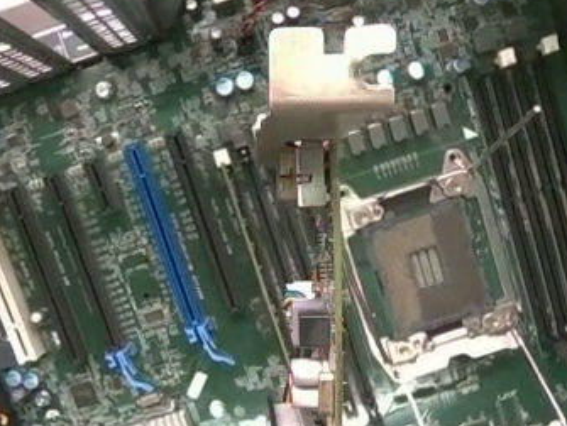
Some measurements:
depth to point (403, 218)	32.4 centimeters
depth of point (222, 193)	32.2 centimeters
spatial distance point (403, 218) to point (376, 196)	1.7 centimeters
